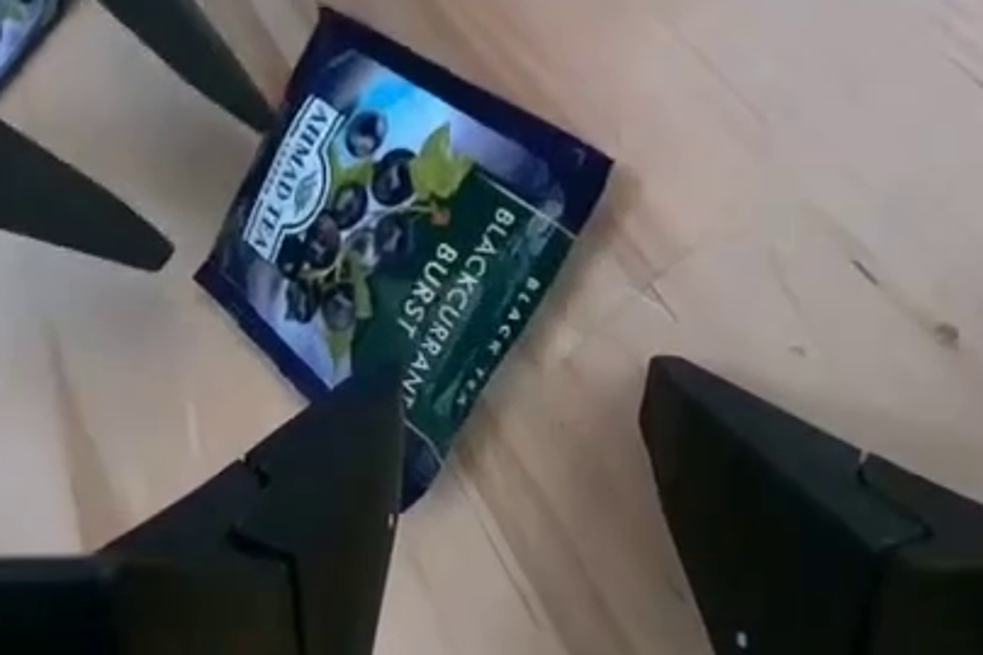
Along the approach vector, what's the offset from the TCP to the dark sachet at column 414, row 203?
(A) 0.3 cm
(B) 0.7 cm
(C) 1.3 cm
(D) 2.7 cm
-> D
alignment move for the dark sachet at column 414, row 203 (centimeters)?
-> 1.8 cm to the left, 1.9 cm up
